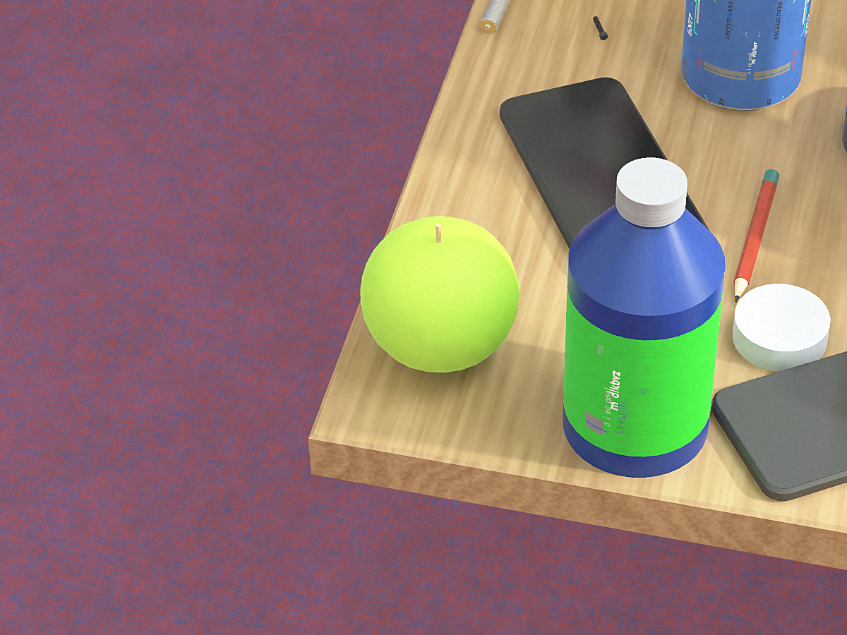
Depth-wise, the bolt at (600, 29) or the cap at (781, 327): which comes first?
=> cap
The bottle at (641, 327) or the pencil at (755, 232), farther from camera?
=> pencil
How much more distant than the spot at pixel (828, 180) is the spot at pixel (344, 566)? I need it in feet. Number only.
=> 2.2
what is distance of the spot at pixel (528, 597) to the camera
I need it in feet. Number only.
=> 6.1
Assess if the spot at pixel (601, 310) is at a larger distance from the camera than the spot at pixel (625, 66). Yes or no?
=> No.
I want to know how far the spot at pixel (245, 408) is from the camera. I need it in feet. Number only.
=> 6.6
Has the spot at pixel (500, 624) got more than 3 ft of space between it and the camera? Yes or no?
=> Yes.
